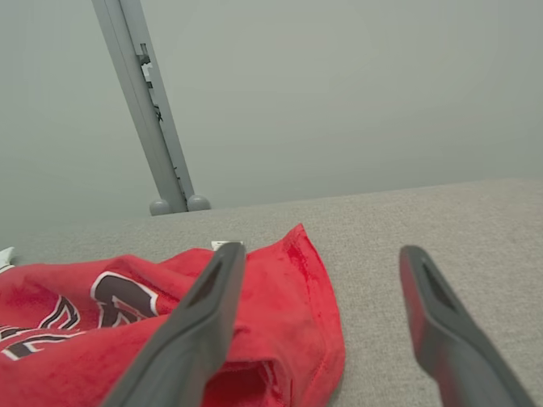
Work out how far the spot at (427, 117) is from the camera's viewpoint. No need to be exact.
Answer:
64 centimeters
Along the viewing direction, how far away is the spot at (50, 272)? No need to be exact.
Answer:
27 centimeters
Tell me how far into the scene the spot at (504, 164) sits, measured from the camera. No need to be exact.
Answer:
66 centimeters
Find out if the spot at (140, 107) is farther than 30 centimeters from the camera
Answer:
yes
